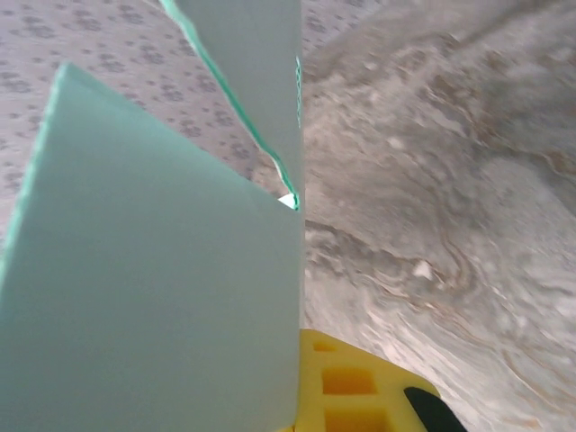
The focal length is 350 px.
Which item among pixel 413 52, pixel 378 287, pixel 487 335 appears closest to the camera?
pixel 487 335

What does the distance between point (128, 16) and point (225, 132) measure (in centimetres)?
31.0

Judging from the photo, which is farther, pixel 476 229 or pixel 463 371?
pixel 476 229

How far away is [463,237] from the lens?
340mm

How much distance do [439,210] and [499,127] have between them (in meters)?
0.10

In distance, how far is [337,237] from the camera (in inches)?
19.69

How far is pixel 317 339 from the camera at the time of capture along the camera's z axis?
0.278 ft

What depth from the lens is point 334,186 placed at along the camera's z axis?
0.55 metres

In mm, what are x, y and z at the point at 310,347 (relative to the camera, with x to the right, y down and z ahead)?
(5, 30, 80)

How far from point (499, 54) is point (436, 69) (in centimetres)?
8.1

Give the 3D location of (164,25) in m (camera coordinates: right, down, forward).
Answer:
(-0.277, -0.424, 0.773)

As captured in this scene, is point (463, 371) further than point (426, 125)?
No

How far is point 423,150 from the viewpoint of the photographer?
1.366 feet

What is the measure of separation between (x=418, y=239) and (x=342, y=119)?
0.922 ft

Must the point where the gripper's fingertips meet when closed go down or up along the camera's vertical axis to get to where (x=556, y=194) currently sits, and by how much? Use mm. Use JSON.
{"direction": "up", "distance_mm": 53}

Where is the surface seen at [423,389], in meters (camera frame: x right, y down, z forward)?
(0.024, 0.031, 0.062)

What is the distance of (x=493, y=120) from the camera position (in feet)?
1.15

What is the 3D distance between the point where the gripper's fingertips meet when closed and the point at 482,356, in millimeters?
268

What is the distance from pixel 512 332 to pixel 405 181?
8.01 inches

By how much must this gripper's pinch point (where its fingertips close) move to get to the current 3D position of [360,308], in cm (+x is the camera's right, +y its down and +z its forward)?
(8.4, 7.5, 32.8)

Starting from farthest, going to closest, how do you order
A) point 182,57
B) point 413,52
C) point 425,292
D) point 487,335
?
point 182,57 > point 413,52 > point 425,292 > point 487,335

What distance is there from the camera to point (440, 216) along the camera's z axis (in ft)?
1.21

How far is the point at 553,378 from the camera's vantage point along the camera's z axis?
24.8 cm

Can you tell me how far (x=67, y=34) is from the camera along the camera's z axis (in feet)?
2.24

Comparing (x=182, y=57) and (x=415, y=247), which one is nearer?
(x=415, y=247)

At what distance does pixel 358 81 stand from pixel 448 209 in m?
0.31

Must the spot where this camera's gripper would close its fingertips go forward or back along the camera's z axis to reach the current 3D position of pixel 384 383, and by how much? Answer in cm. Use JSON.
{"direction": "back", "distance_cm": 2.8}
